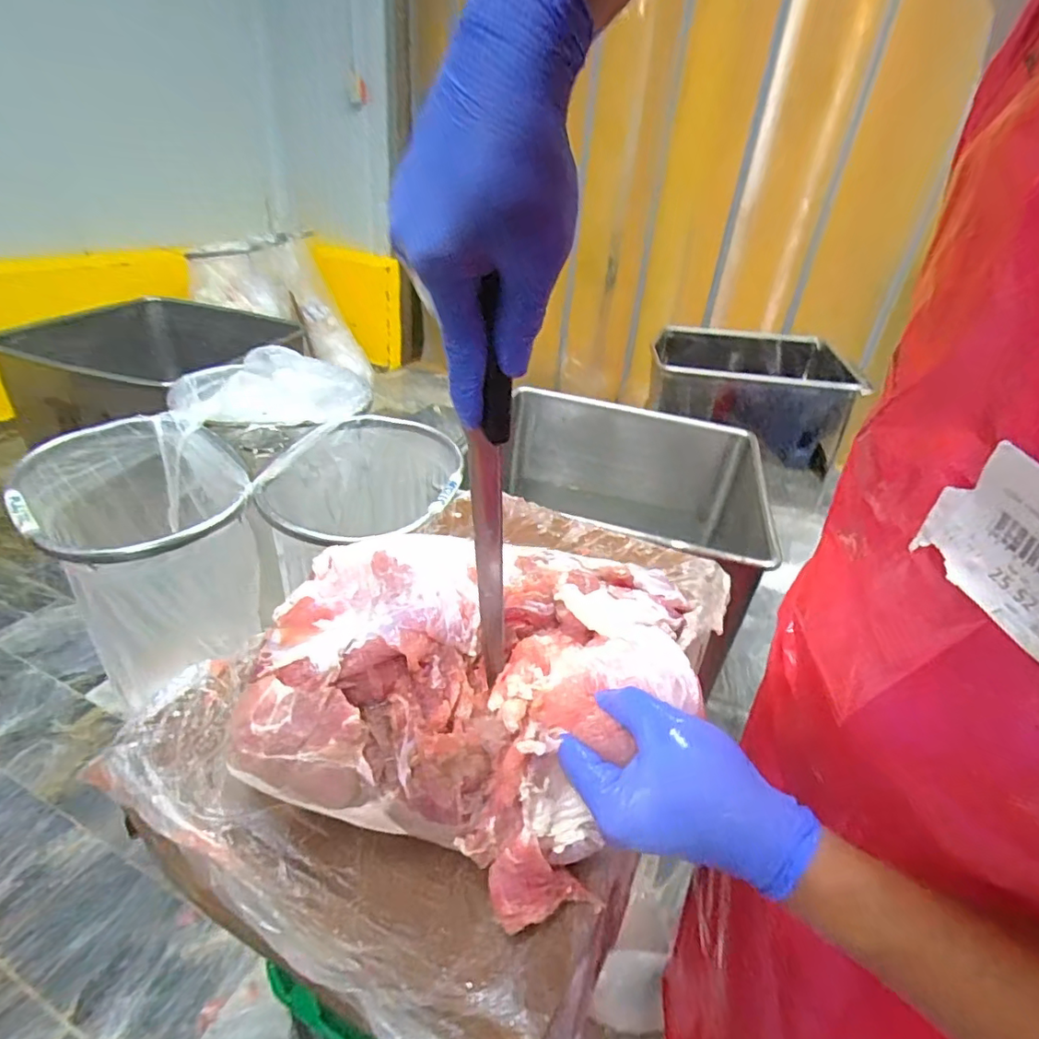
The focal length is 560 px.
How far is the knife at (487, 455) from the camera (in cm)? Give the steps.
Edges: (495, 273), (487, 681)
Actual size across the view ~ 25.4 cm
Size in pixels = sqrt((495 - 487)**2 + (681 - 273)**2) = 408 px
Depth = focal length * actual size / size in pixels = 560 * 25.4 / 408 = 34.9 cm
